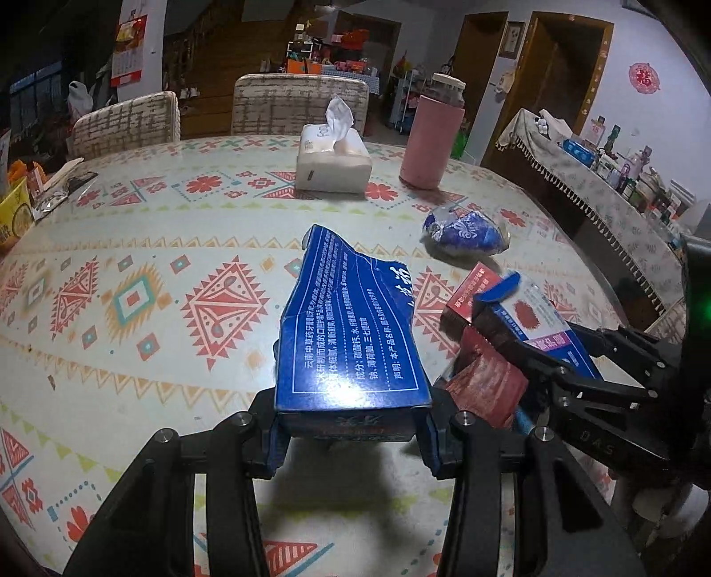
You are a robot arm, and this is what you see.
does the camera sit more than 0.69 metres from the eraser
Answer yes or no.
This image doesn't seem to have an eraser in it.
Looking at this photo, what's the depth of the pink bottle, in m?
Depth: 0.343 metres.
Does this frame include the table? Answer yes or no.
Yes.
